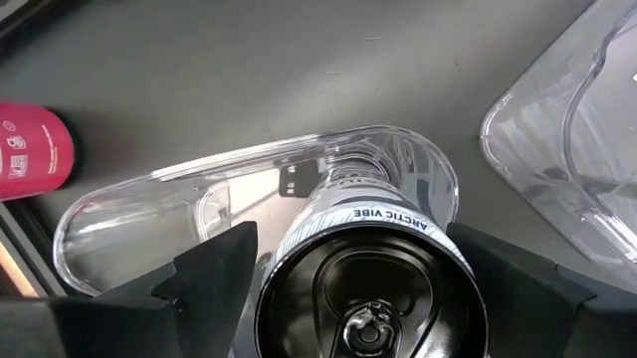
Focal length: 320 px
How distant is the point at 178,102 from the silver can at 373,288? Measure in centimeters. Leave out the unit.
21.3
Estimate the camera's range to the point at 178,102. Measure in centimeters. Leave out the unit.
23.3
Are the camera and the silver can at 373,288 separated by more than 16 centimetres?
nope
